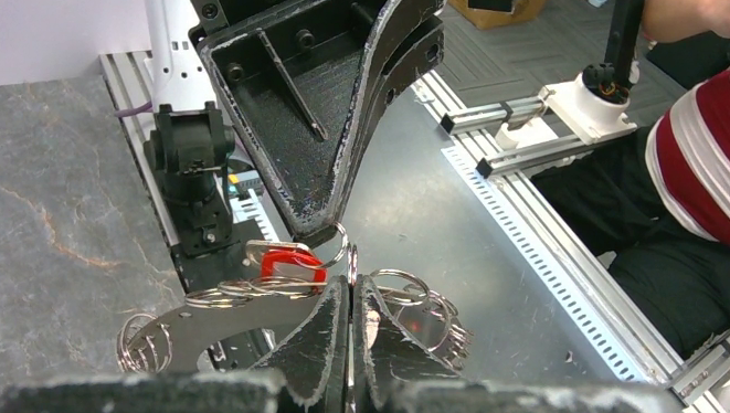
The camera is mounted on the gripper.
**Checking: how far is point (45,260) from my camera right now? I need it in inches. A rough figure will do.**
It's 21in away.

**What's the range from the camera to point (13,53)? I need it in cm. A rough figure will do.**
Approximately 68cm.

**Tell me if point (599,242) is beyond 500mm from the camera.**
yes

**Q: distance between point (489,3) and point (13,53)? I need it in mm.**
Somewhere around 733mm.

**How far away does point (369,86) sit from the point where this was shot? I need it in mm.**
Approximately 178mm.

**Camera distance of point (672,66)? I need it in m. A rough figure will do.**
Maybe 3.00m.

